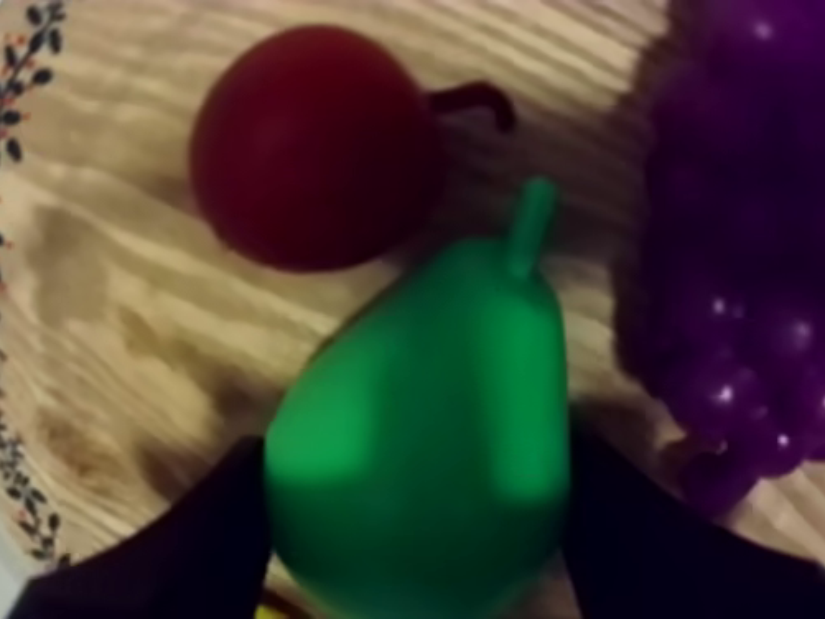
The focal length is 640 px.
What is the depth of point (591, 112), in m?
0.140
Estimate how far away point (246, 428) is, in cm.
17.9
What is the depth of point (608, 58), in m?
0.135
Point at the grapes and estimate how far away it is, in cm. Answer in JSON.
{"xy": [802, 247], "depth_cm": 9.1}
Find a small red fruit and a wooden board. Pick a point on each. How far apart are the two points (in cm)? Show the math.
Small red fruit: pixel (307, 147), depth ≈ 10.7 cm
Wooden board: pixel (102, 313), depth ≈ 17.7 cm
Gap in the image plane ≈ 8.0 cm
Depth gap = 17.7 − 10.7 = 7.0 cm
Distance = √(gap in the image plane² + depth gap²) = √(8.0² + 7.0²) = 10.6 cm
